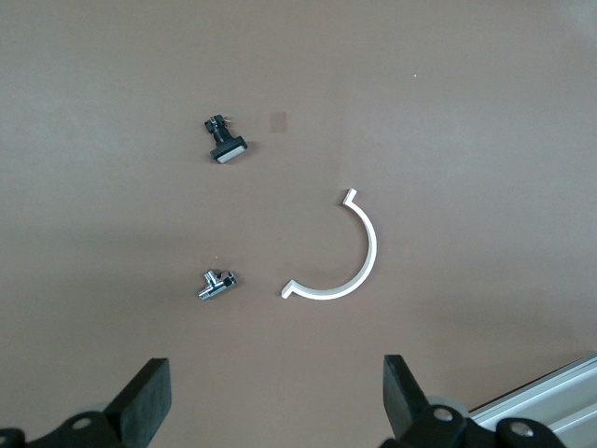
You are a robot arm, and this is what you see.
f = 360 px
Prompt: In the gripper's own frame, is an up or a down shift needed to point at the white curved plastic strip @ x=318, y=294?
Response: You'd move down.

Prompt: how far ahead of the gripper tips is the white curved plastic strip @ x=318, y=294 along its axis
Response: Close to 15.2 in.

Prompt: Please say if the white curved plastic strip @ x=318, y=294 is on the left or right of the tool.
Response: Right, as far as I can tell.

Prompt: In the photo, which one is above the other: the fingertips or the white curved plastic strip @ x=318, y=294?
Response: The white curved plastic strip @ x=318, y=294 appears above the fingertips in the photo.

